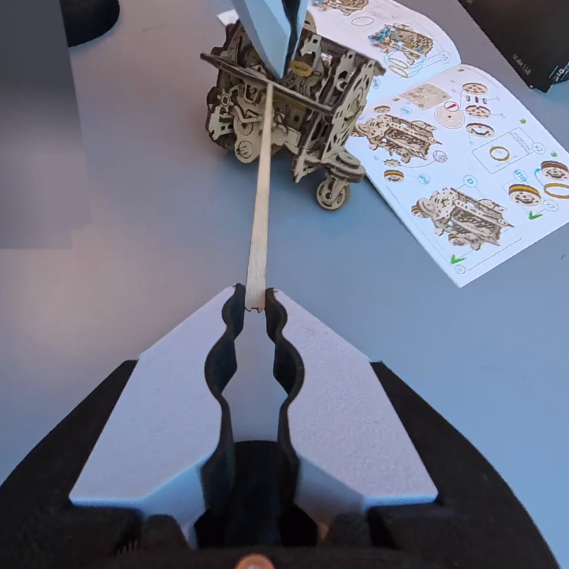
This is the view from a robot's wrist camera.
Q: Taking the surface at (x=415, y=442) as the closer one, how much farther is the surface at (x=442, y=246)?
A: Around 17.1 cm, I think.
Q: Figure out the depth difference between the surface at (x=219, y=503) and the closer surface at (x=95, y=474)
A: 8.5 cm.
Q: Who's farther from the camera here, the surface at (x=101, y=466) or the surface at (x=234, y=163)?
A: I think the surface at (x=234, y=163).
